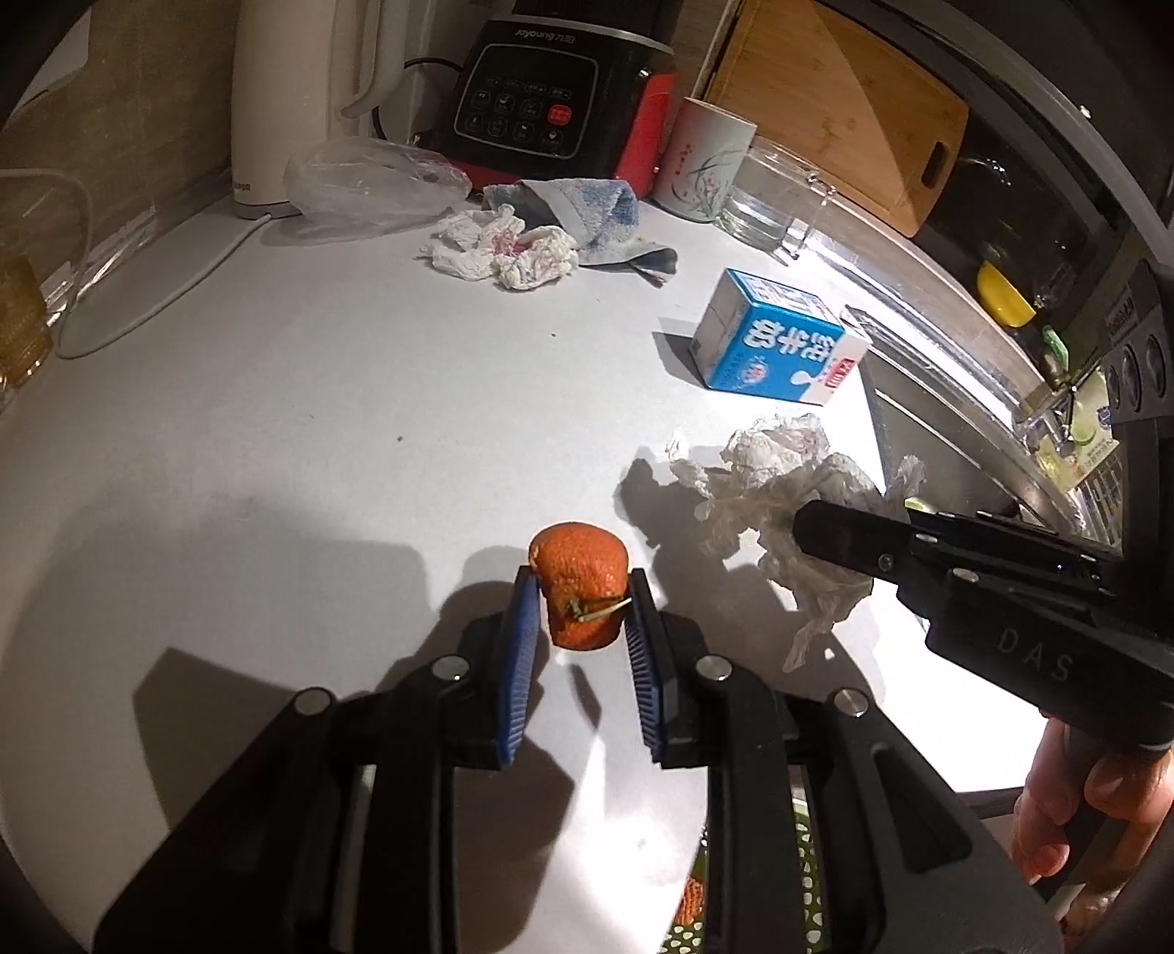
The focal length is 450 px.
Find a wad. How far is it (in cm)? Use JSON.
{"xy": [763, 470], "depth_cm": 15.5}
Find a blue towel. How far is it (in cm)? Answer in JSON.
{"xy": [587, 213], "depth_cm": 30.0}
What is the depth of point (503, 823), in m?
0.117
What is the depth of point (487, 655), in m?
0.083
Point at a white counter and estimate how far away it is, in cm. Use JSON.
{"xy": [330, 439], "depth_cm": 18.4}
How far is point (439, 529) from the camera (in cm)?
17.4
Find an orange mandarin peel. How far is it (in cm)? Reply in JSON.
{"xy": [579, 579], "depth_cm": 11.1}
